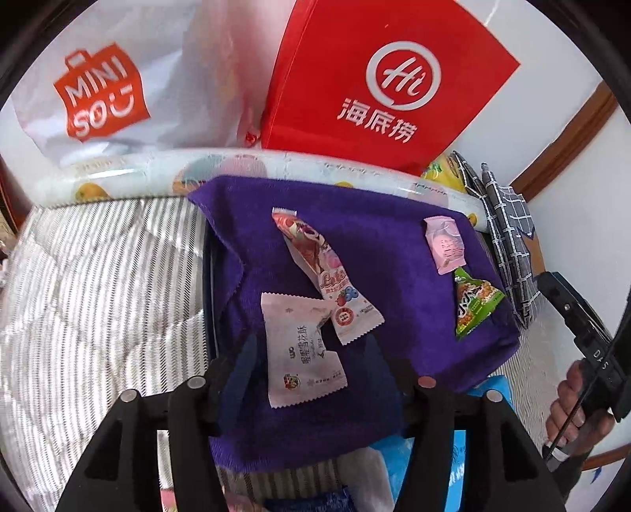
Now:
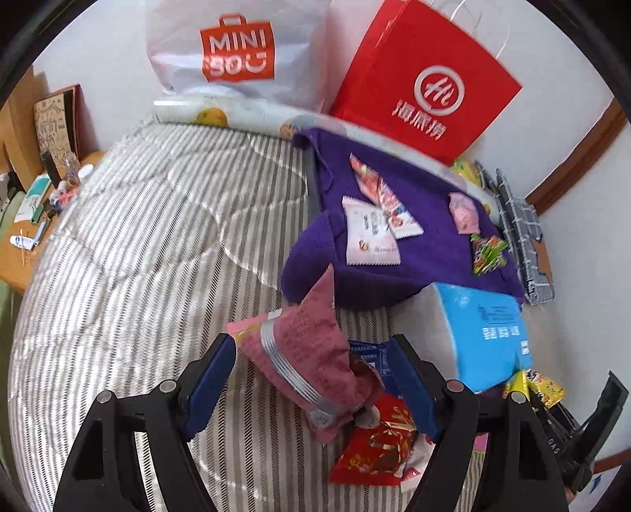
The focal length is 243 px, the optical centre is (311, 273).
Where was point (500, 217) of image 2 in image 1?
[488, 223]
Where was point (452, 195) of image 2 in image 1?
[430, 221]
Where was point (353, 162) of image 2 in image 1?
[278, 220]
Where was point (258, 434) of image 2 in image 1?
out of view
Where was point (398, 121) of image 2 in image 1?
[347, 126]
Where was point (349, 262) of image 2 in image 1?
[274, 405]
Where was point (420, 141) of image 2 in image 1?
[382, 149]
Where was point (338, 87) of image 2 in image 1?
[265, 89]
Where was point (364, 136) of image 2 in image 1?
[294, 167]
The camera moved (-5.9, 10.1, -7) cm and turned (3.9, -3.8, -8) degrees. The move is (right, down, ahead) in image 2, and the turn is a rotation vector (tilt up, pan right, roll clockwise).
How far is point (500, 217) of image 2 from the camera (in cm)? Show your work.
In image 1: (488, 223)
Lens distortion: too large to triangulate
Depth by eye ~ 39.2 cm
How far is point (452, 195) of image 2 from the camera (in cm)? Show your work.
In image 1: (430, 221)
Lens distortion: too large to triangulate
Depth by eye ~ 32.6 cm
